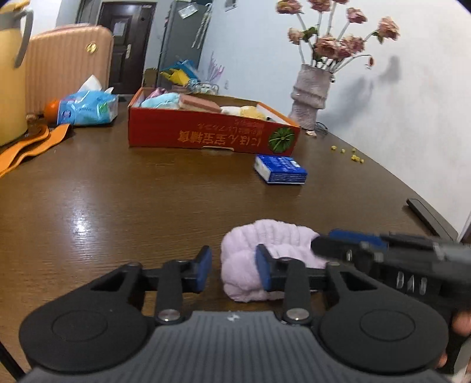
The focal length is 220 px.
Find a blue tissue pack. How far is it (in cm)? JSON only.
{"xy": [281, 169], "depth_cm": 33.1}
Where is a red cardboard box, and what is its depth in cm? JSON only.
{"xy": [206, 135], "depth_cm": 37.0}
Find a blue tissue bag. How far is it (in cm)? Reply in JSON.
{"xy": [88, 107], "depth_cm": 35.9}
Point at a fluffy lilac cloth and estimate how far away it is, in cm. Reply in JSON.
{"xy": [250, 250], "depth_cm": 16.3}
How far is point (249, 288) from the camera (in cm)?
14.4
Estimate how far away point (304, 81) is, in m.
0.681
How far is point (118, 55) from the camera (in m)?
3.360
